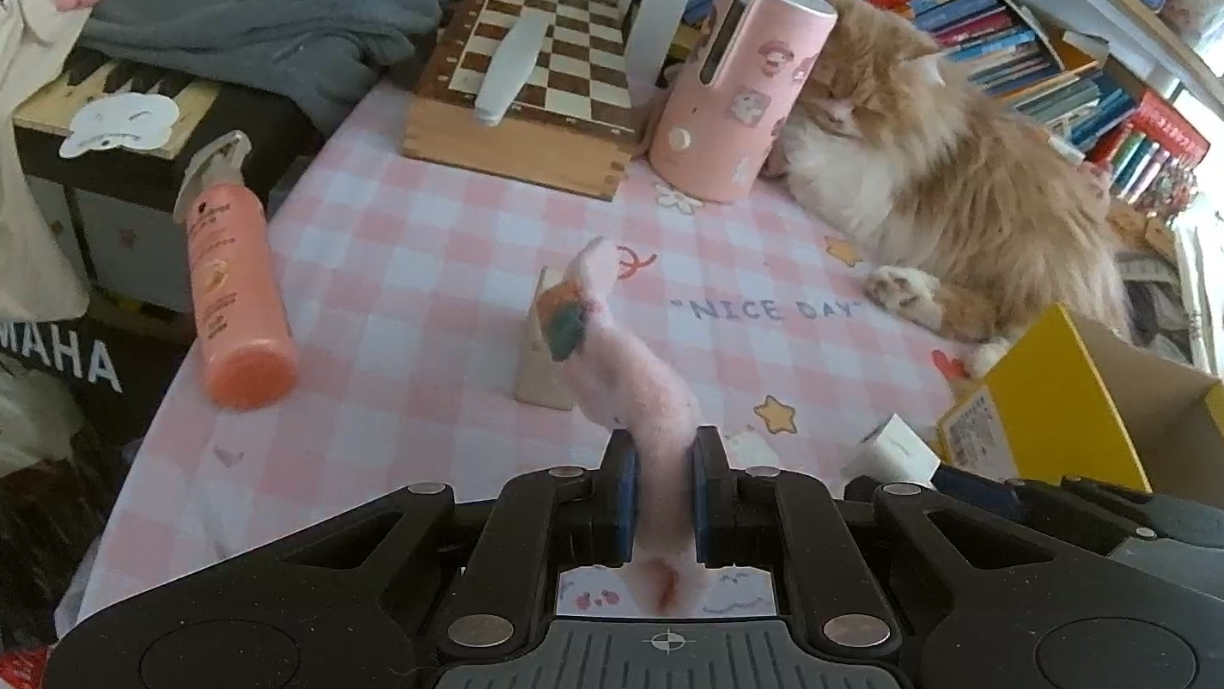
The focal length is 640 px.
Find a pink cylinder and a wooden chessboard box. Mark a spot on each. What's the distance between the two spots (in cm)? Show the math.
Pink cylinder: at (765, 30), depth ≈ 38.8 cm
Wooden chessboard box: at (570, 131), depth ≈ 38.8 cm
Gap across the image ≈ 14.1 cm
Depth gap = 38.8 - 38.8 = 0.0 cm
Total distance = sqrt(gap across the image^2 + depth gap^2) = sqrt(14.1^2 + 0.0^2) = 14.1 cm
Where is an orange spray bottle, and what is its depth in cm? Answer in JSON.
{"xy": [240, 317], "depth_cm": 21.2}
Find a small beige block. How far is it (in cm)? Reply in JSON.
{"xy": [537, 375], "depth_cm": 29.5}
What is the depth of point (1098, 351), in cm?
33.8
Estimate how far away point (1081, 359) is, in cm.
28.3
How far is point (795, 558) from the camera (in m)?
0.074
